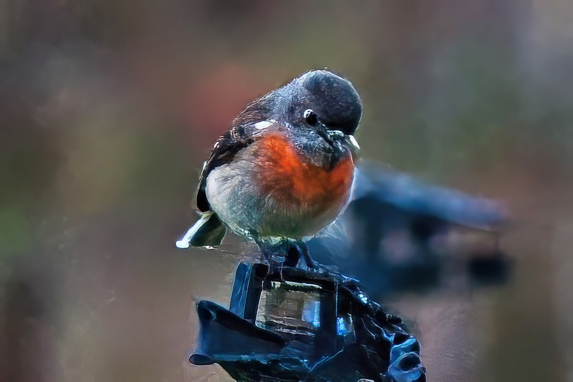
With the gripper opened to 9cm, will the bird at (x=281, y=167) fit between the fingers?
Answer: Yes.
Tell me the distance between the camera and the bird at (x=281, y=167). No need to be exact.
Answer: 27cm.
